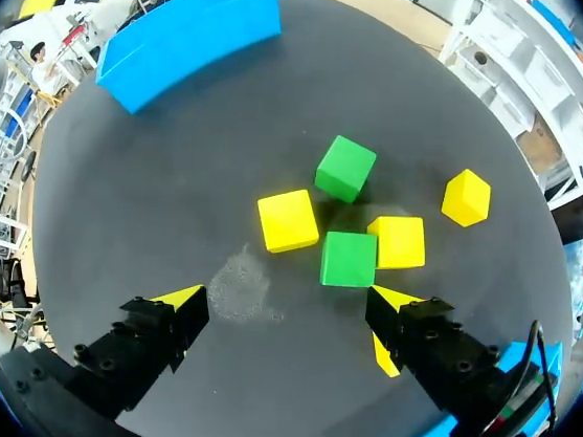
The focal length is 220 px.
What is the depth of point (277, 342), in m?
0.129
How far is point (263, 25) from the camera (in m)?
0.194
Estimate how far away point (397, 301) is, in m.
0.086
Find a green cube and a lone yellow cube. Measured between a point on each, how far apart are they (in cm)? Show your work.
Green cube: at (350, 258), depth ≈ 11.5 cm
Lone yellow cube: at (466, 197), depth ≈ 12.1 cm
Offset in the image plane ≈ 9.7 cm
Depth offset = 12.1 - 11.5 = 0.6 cm
Total distance = sqrt(offset in the image plane^2 + depth offset^2) = sqrt(9.7^2 + 0.6^2) = 9.7 cm
